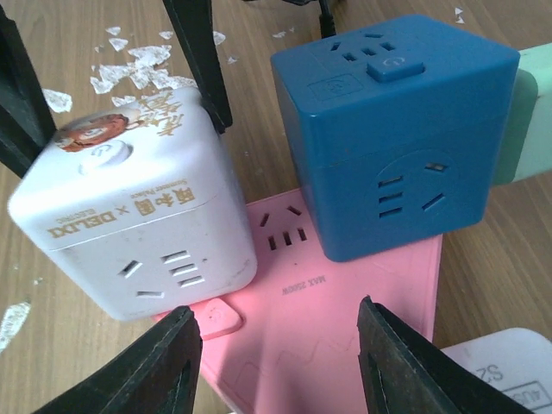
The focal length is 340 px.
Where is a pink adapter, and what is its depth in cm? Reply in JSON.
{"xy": [280, 336], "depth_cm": 10.9}
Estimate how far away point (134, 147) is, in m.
0.094
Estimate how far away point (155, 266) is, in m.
0.104
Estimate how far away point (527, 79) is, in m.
0.100
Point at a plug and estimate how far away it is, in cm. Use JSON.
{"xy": [395, 105], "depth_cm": 8.5}
